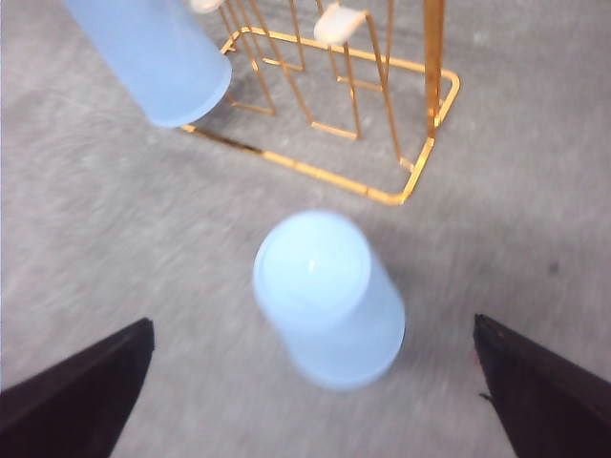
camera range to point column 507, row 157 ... 0.322m
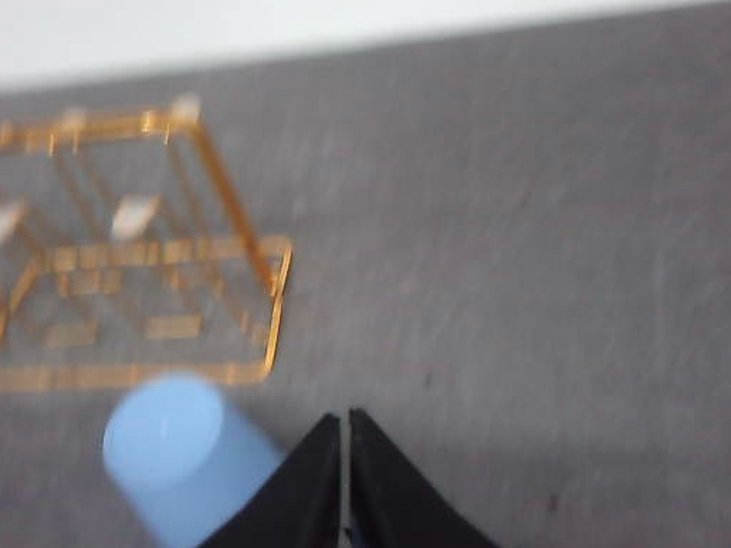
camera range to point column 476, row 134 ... 0.565m
